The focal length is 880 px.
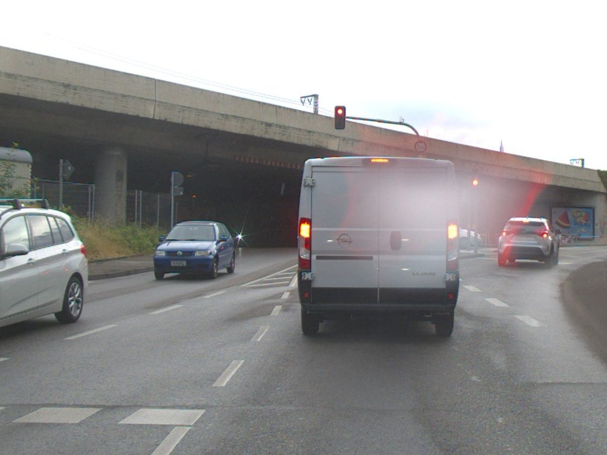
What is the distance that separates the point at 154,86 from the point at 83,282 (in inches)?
1116

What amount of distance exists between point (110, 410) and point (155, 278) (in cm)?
1573

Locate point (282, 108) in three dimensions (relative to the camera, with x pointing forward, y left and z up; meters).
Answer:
(46.42, 1.10, 6.00)

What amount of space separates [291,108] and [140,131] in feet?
27.8

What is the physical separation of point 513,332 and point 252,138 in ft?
118

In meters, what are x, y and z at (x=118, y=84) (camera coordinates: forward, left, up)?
(39.10, 8.07, 5.98)

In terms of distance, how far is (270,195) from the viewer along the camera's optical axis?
77388mm

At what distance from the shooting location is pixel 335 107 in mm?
40969

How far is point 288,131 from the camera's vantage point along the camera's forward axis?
153 feet

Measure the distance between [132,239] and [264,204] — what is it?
4673 cm

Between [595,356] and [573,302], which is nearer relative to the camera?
[595,356]

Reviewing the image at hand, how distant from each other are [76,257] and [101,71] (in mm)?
26905

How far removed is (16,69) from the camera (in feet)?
117

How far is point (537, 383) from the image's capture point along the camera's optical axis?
7.92 meters

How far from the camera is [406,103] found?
1599 inches

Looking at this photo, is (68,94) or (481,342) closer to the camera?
(481,342)

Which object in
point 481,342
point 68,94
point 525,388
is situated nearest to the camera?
point 525,388

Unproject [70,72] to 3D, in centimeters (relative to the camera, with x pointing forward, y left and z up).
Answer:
(3739, 970, 618)

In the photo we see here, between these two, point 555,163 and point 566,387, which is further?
point 555,163

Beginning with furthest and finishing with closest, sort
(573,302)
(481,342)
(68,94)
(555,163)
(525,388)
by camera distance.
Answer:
(555,163) > (68,94) > (573,302) > (481,342) > (525,388)

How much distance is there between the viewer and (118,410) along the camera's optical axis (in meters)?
6.67

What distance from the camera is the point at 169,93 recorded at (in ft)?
135

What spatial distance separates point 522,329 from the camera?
39.0 feet
